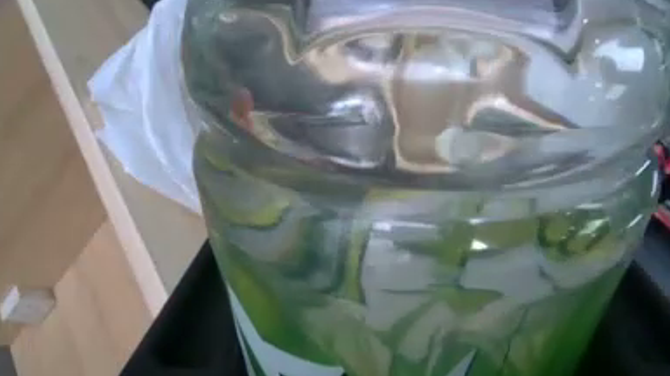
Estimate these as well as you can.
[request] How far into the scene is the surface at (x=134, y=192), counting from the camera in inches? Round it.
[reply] Approximately 18 inches.
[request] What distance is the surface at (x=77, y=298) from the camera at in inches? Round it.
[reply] Approximately 54 inches.
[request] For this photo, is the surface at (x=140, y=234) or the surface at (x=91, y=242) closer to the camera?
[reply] The surface at (x=140, y=234).
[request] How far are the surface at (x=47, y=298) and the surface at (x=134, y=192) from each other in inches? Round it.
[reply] Approximately 43 inches.
